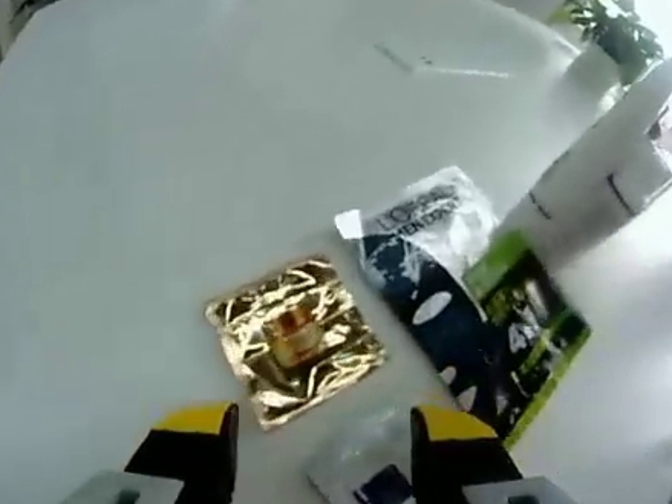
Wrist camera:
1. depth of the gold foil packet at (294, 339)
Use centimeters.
13.8cm.
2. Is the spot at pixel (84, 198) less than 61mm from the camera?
No.
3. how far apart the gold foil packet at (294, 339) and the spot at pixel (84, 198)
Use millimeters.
147mm.
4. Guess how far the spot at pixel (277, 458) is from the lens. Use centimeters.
11.4cm.
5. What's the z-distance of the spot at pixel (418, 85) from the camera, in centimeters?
27.4cm.
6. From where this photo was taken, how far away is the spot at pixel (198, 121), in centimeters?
19.0cm.
